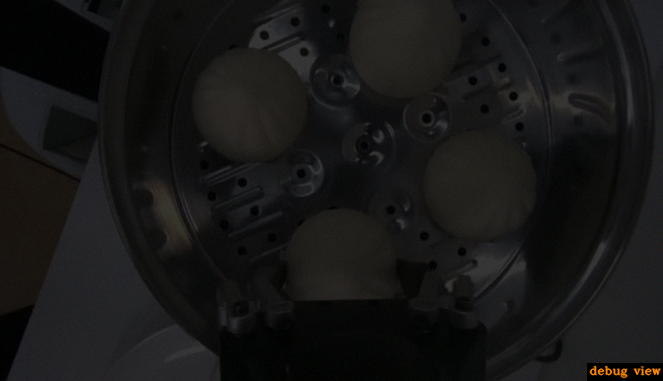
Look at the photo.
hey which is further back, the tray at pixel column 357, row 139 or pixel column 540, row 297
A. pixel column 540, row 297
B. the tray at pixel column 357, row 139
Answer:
B
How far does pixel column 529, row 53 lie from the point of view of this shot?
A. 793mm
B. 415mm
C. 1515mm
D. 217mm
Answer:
D
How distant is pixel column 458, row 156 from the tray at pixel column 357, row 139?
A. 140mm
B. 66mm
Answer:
B
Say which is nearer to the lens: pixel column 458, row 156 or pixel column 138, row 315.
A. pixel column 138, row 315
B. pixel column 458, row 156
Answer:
B
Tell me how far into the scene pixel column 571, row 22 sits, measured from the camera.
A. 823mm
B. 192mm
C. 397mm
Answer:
B
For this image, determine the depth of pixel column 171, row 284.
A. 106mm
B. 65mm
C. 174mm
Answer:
C
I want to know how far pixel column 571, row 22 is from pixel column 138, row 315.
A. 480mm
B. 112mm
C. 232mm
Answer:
A
